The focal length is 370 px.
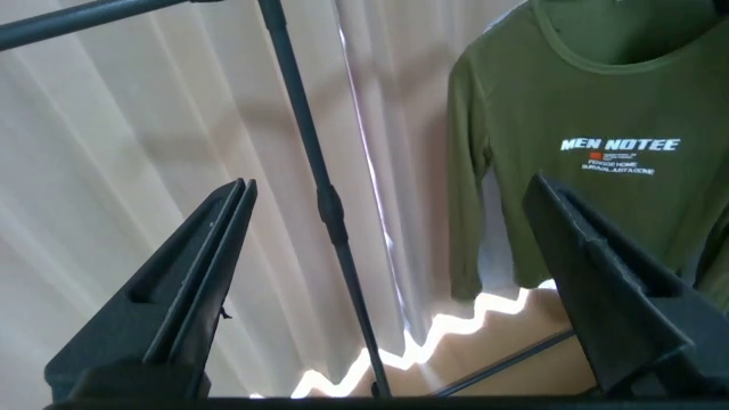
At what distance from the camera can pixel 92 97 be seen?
573mm

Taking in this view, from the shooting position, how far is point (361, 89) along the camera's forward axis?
687 mm

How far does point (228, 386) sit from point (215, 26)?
95.8 centimetres

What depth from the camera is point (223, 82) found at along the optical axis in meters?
0.633

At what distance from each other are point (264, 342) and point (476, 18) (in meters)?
0.933

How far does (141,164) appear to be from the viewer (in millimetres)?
655

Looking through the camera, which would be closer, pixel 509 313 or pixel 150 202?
pixel 150 202

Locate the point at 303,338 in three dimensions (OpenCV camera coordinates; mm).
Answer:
(-167, 389, 1069)

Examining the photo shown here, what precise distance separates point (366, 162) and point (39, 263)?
2.123 feet

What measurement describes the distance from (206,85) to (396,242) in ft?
1.790

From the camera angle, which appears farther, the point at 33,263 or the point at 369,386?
the point at 369,386

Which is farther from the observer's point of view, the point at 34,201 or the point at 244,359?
the point at 244,359

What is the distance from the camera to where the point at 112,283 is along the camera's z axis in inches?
29.94

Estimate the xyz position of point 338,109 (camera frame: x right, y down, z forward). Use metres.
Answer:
(-0.042, -0.178, 0.696)

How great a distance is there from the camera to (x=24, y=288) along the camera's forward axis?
695 millimetres

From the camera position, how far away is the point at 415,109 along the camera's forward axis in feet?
2.461

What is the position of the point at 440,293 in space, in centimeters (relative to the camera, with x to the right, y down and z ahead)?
(23.5, 26.5, 110.5)

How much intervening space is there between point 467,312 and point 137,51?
1.118 meters

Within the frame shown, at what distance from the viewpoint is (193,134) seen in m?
0.659

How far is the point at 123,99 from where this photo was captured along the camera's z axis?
0.590 m

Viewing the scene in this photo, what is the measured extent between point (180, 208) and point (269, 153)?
0.682 ft
